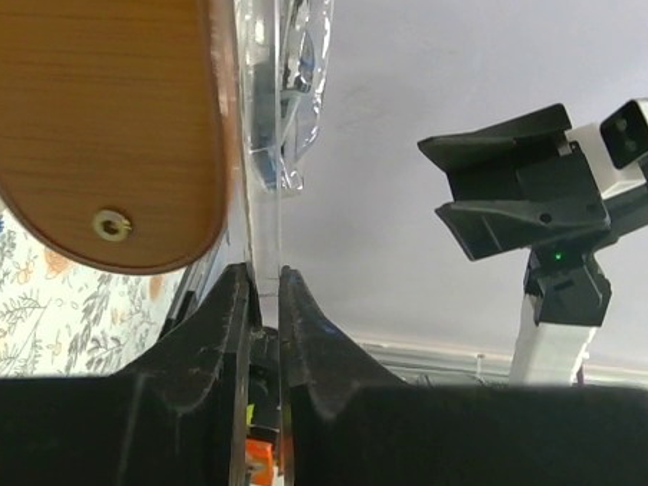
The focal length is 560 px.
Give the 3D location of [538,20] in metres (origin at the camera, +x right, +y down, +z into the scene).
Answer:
(0.250, -0.260, 0.665)

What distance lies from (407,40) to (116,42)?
2.195ft

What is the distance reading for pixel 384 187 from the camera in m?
0.831

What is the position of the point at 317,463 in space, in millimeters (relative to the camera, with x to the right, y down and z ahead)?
(-1, 20, 52)

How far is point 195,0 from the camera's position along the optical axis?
0.067 meters

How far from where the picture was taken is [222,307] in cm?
10.9

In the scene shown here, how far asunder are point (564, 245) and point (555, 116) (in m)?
0.130

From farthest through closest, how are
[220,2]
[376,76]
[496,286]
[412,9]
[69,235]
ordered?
[496,286]
[376,76]
[412,9]
[69,235]
[220,2]

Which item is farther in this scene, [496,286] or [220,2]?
[496,286]

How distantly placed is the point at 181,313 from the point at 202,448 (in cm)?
64.9

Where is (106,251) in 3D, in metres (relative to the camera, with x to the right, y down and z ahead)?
(-0.038, 0.002, 0.096)

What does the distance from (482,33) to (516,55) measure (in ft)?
0.170

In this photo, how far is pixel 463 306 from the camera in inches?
38.49

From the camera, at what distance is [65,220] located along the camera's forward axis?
0.302 ft

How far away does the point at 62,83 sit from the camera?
0.075 meters

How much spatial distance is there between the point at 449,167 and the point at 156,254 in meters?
0.375

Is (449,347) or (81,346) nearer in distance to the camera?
(81,346)

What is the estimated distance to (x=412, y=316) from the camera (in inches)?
39.51

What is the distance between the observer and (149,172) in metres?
0.085

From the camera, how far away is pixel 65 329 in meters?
0.395

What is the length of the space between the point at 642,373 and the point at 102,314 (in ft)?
3.110

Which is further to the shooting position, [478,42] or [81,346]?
[478,42]

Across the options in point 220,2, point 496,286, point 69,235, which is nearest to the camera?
point 220,2
